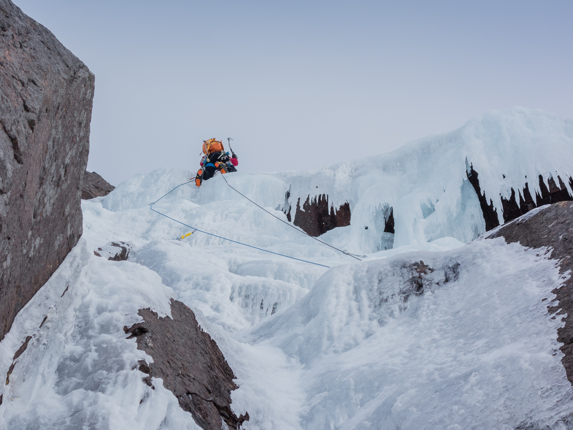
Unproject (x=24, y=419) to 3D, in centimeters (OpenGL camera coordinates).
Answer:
(-132, -103, -206)

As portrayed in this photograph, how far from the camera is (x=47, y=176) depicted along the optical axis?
8.81 ft

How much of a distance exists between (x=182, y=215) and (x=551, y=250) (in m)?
10.5

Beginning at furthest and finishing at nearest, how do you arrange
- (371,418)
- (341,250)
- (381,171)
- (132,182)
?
1. (132,182)
2. (381,171)
3. (341,250)
4. (371,418)

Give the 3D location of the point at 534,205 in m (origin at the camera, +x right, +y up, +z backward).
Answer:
(6.20, 0.25, -9.98)

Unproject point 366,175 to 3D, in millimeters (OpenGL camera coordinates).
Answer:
(2748, 1367, -13866)

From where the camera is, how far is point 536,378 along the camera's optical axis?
2.26 meters

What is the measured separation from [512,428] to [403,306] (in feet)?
7.14

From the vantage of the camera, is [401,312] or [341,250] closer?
[401,312]

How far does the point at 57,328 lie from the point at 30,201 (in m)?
0.83

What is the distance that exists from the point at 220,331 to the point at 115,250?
4325 mm

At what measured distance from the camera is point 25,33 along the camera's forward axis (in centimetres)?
250

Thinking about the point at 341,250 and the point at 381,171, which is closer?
the point at 341,250

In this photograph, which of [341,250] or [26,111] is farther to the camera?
[341,250]

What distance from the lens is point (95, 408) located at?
83.4 inches

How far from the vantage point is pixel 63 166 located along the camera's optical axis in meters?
2.93

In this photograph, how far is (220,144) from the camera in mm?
16922

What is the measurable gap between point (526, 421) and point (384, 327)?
209 cm

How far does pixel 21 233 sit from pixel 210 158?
14.4m

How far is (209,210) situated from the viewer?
504 inches

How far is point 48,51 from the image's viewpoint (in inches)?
104

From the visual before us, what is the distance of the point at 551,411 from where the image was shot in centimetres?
202

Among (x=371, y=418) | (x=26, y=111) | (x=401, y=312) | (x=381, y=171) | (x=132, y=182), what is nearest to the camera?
(x=26, y=111)
